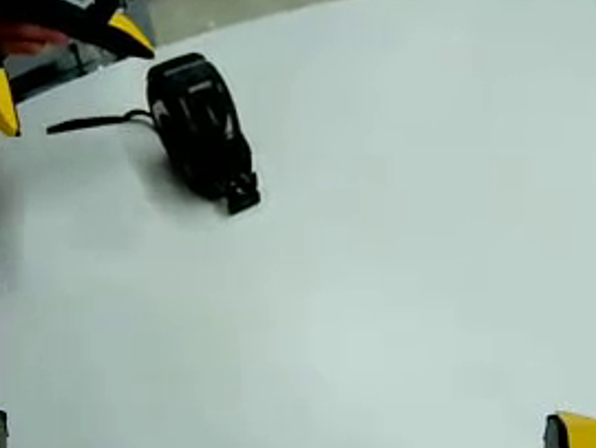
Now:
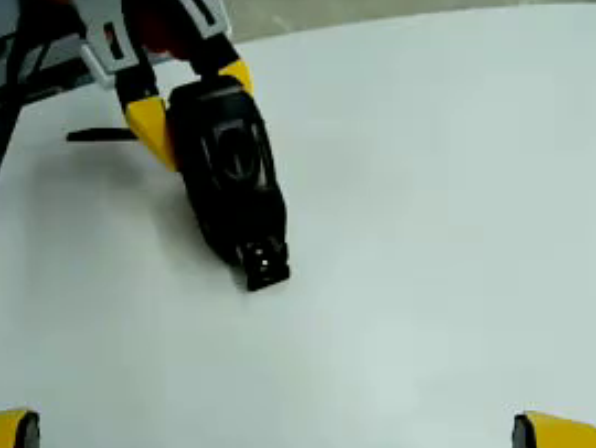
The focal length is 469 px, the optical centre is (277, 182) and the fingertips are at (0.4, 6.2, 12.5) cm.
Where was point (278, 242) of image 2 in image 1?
[248, 176]
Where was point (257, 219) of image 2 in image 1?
[229, 163]
